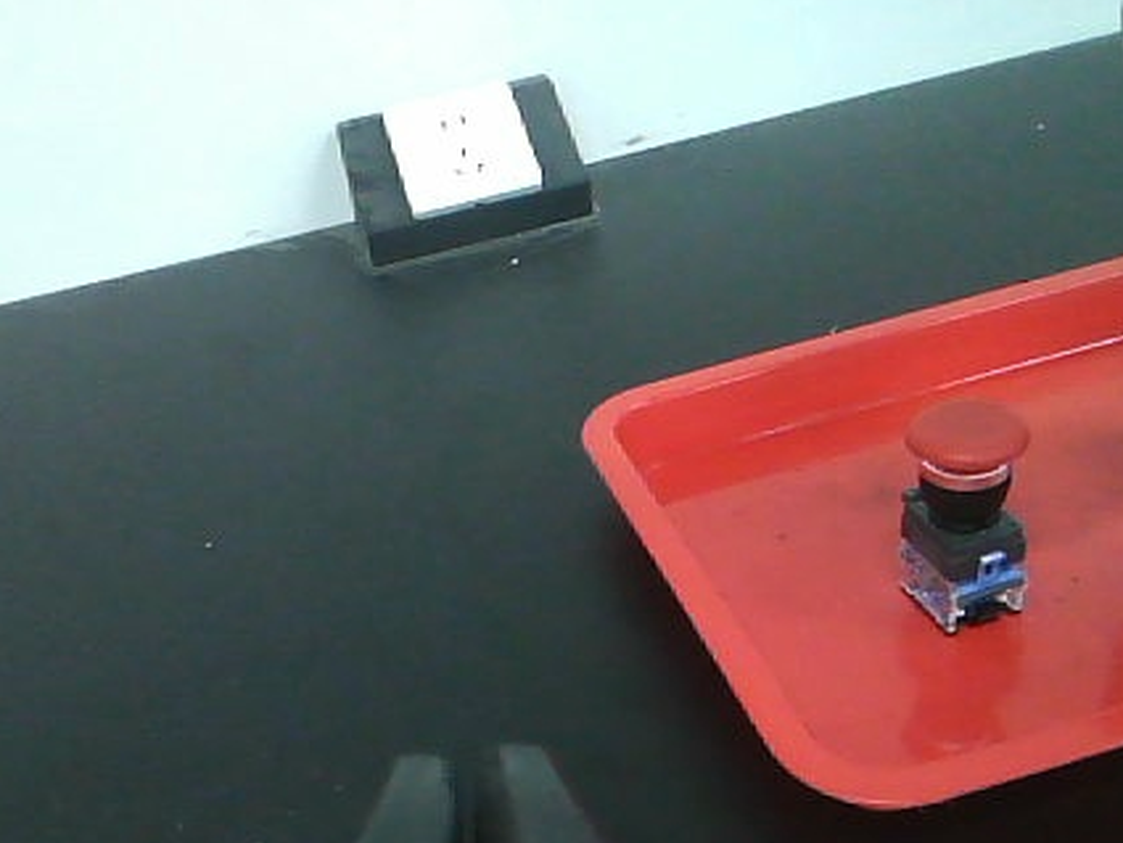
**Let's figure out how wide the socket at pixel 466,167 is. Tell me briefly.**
That'd be about 5.7 inches.

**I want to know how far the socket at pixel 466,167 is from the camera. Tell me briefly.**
I'd estimate 32.4 inches.

